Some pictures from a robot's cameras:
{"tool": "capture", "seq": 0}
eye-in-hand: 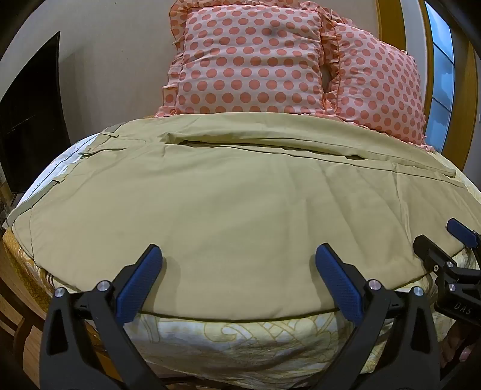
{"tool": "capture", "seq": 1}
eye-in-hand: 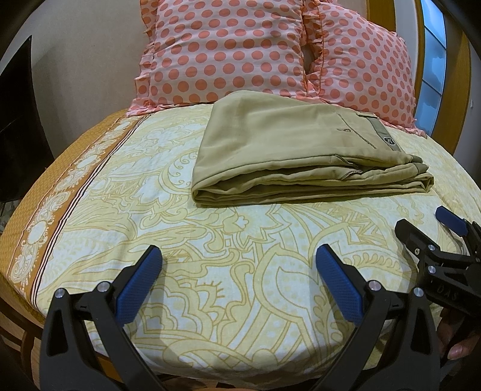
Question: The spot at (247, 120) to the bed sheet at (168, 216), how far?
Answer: 166 mm

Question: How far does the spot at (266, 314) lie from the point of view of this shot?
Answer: 86 mm

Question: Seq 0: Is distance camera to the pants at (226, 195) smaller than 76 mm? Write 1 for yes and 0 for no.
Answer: 0

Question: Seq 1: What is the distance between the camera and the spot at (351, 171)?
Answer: 141 mm

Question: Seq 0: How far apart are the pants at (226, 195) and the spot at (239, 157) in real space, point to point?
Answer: 77 mm

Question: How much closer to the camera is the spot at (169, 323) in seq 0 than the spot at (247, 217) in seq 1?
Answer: 66 mm

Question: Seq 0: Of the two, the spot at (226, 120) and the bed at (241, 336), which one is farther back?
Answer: the spot at (226, 120)

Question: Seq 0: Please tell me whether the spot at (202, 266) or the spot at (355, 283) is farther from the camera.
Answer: the spot at (202, 266)

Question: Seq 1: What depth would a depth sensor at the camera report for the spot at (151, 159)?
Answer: 208 mm

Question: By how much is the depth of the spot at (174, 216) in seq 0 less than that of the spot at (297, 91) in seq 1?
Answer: 257 mm

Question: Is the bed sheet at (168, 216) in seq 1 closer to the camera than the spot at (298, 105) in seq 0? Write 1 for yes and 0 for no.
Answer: 1

